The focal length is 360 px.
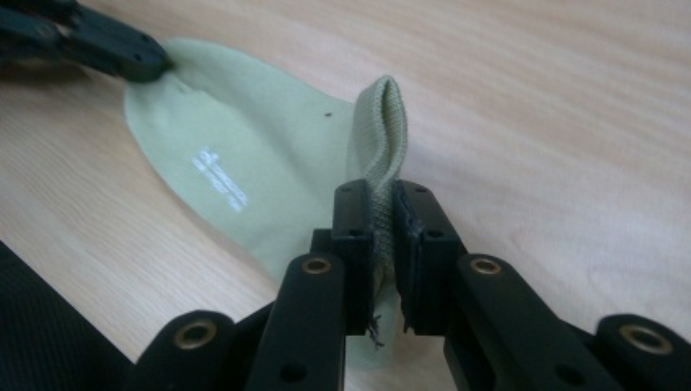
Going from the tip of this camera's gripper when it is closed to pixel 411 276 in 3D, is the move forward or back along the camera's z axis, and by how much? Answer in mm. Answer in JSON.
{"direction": "back", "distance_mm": 34}

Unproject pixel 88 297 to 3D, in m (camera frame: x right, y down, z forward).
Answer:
(-0.114, 0.046, 0.156)

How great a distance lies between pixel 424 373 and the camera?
0.129 metres

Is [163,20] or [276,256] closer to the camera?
[276,256]

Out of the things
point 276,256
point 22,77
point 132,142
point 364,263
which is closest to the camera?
point 364,263

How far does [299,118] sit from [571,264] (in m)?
0.129

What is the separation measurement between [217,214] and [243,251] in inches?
0.81

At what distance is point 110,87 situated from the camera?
7.92 inches

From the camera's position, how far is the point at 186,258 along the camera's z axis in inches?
6.20

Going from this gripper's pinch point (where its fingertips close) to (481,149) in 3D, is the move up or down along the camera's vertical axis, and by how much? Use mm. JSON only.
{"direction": "up", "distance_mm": 27}

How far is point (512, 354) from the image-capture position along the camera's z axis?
0.050 m

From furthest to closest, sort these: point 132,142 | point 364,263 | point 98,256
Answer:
point 132,142 → point 98,256 → point 364,263

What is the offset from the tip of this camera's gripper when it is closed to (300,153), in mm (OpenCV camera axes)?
(-28, -25, 43)

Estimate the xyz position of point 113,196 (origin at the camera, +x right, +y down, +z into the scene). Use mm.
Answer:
(-115, 1, 174)

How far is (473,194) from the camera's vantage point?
0.501 feet

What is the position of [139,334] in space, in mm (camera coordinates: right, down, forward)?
(-86, 59, 148)

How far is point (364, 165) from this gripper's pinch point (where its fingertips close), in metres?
0.022

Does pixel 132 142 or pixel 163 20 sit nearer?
pixel 132 142

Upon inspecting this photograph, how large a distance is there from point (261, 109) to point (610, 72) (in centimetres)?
16.6

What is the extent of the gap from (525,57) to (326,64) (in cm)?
10.0

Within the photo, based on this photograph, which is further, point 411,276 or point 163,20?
point 163,20

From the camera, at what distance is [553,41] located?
176mm

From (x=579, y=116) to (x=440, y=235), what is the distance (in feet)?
0.416

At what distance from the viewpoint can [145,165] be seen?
17.9cm

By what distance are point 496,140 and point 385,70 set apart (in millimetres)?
65

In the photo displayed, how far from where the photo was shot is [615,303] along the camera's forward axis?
13.1cm

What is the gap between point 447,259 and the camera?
76 mm
